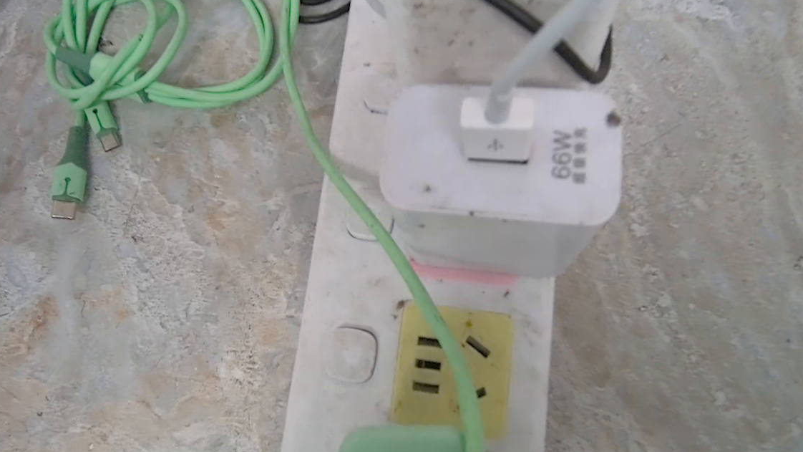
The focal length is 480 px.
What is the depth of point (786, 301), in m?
0.17
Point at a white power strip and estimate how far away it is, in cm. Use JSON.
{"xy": [353, 301], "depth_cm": 15.4}
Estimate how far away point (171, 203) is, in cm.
20.0
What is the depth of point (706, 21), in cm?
19.2
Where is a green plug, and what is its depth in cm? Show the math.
Position in the image: (72, 173)
Edges: (64, 219), (78, 124)
Apparent span = √((78 - 64)² + (219 - 124)²) = 96 px
Actual span ≈ 4.0 cm
Distance from the camera = focal length × actual span / apparent span = 480 × 4.0 / 96 = 20.0 cm
